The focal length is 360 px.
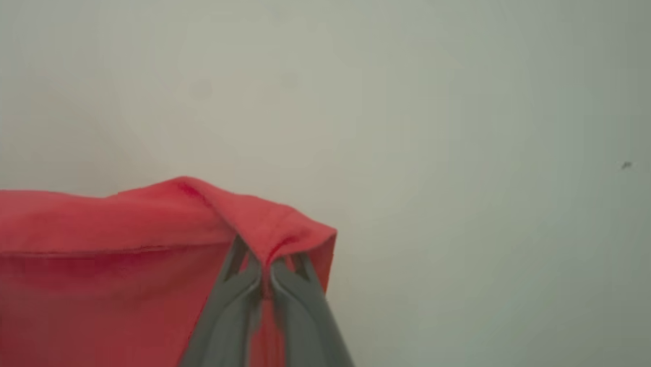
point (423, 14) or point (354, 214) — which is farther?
point (354, 214)

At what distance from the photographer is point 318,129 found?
0.965 ft

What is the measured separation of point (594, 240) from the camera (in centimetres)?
30.7

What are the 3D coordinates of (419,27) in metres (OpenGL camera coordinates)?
(0.066, 0.110, -0.270)

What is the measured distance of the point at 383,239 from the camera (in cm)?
31.9

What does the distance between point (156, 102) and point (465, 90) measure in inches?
9.77

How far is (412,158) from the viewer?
297 millimetres

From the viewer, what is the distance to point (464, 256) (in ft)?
1.04

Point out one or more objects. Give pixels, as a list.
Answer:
- red garment [34, 291]

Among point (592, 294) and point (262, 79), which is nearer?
point (262, 79)

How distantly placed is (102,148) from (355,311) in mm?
288

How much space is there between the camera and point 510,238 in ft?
1.02

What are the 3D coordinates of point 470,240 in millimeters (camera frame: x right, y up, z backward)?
(123, -49, -314)

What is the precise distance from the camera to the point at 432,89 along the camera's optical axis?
282 millimetres

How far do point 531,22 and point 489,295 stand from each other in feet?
0.72

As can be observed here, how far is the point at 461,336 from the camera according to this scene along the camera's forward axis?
13.49 inches

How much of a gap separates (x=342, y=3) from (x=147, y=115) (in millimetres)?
183
